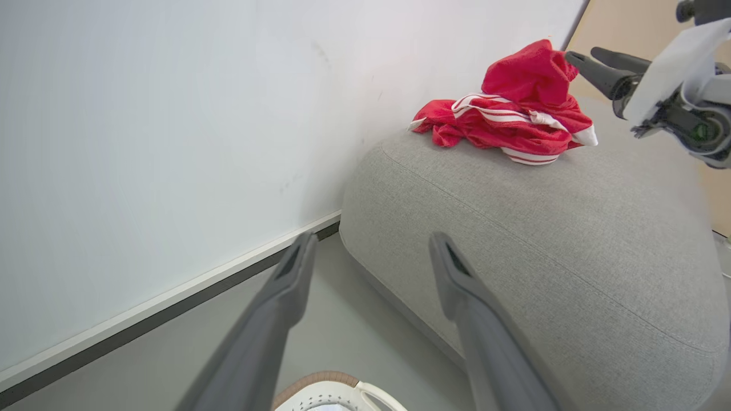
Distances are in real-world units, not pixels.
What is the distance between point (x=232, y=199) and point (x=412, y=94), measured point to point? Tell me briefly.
From point (x=232, y=199) to point (x=412, y=94) it is 18.9 inches.
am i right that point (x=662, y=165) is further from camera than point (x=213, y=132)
yes
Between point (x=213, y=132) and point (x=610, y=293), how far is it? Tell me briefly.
Point (x=610, y=293) and point (x=213, y=132) sit about 21.5 inches from each other.
